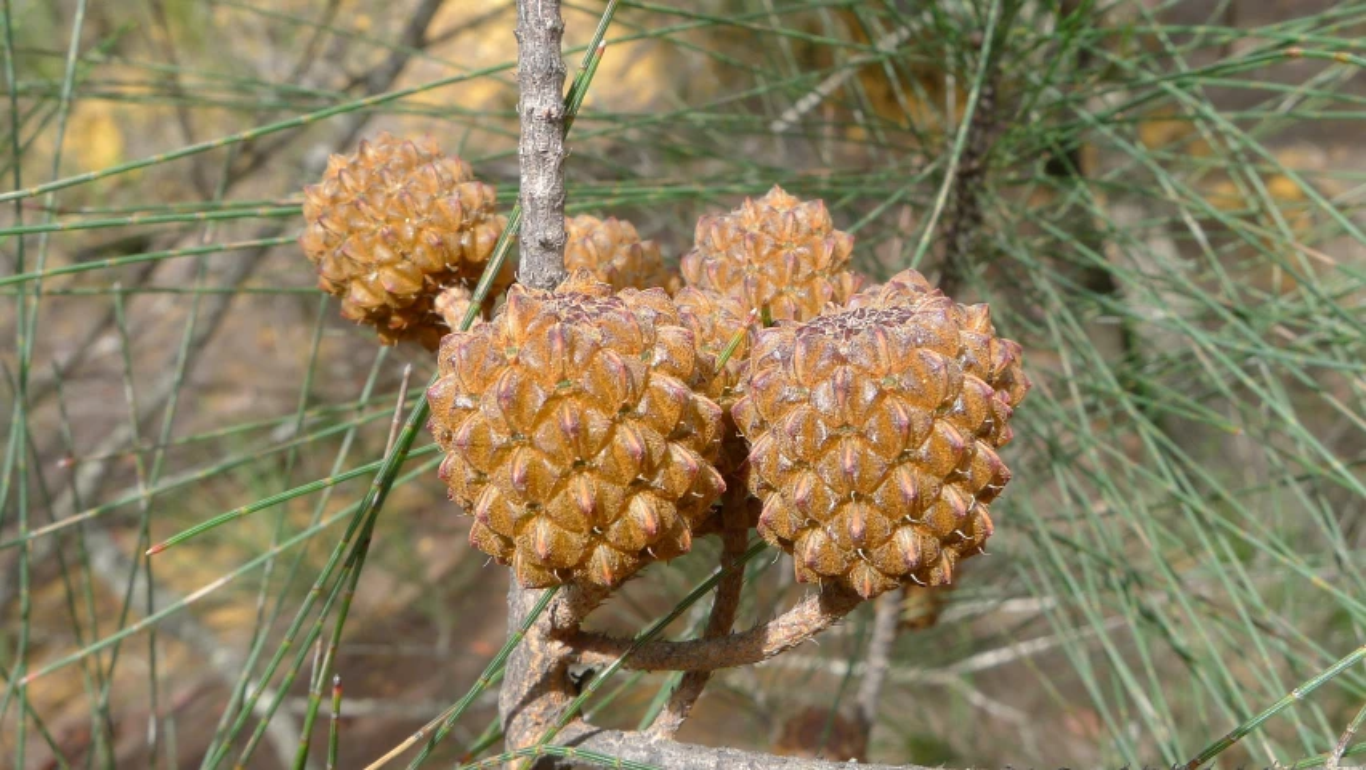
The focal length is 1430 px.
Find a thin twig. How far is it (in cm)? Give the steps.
Pixel: (730, 644)
Edges: (586, 663), (861, 602)
Size in pixels = √((861 − 586)² + (663 − 602)²) = 282 px
Physical size ≈ 2.4 cm
Depth = focal length × physical size / size in pixels = 1430 × 2.4 / 282 = 12.2 cm
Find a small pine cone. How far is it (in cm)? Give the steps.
Pixel: (579, 433)
Edges: (547, 292), (611, 584)
Size in pixels = √((611 − 547)² + (584 − 292)²) = 299 px
Physical size ≈ 2.2 cm
Depth = focal length × physical size / size in pixels = 1430 × 2.2 / 299 = 10.5 cm
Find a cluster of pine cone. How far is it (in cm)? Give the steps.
Pixel: (680, 380)
Edges: (321, 278), (1007, 477)
Size in pixels = √((1007 − 321)² + (477 − 278)²) = 714 px
Physical size ≈ 5.5 cm
Depth = focal length × physical size / size in pixels = 1430 × 5.5 / 714 = 11.0 cm
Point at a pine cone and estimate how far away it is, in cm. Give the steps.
Pixel: (879, 438)
Edges: (824, 579), (937, 294)
Size in pixels = √((937 − 824)² + (579 − 294)²) = 307 px
Physical size ≈ 2.3 cm
Depth = focal length × physical size / size in pixels = 1430 × 2.3 / 307 = 10.7 cm
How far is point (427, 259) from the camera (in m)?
0.138
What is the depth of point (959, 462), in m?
0.109
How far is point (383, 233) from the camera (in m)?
0.138
